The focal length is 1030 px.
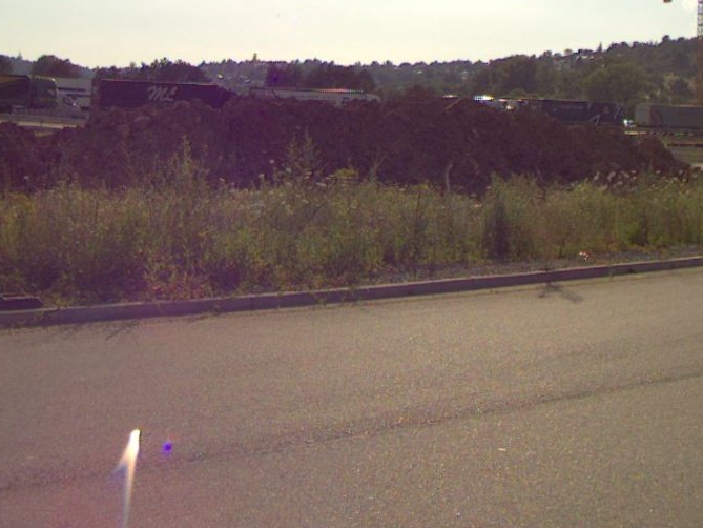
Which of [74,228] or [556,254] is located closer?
[74,228]

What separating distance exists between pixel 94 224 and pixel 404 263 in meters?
3.80

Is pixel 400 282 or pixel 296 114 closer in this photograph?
pixel 400 282

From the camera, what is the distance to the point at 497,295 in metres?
10.7

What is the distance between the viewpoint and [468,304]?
9.98m

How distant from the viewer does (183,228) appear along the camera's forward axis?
11165 mm

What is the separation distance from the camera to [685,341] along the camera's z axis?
842cm

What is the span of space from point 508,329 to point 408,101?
2013 cm

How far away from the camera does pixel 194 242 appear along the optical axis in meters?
10.7

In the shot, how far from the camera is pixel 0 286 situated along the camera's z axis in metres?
8.86

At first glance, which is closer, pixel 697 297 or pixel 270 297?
pixel 270 297

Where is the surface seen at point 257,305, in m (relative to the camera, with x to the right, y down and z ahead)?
(-0.86, 0.36, 9.46)

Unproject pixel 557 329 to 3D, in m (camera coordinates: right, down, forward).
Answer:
(1.65, 0.49, 8.72)

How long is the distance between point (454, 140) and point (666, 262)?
14.2m

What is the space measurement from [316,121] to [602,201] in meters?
9.28

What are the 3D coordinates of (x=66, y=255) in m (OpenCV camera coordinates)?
(-2.83, -0.07, 10.11)

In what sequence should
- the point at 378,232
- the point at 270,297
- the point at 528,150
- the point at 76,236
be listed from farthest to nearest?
the point at 528,150, the point at 378,232, the point at 76,236, the point at 270,297

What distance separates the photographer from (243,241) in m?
11.0

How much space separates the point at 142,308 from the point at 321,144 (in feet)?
52.7

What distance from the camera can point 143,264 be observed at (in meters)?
9.11

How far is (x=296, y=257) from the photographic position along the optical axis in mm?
11500

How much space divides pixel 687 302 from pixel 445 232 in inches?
151

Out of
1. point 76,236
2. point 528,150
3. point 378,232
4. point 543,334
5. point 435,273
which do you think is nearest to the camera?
point 543,334
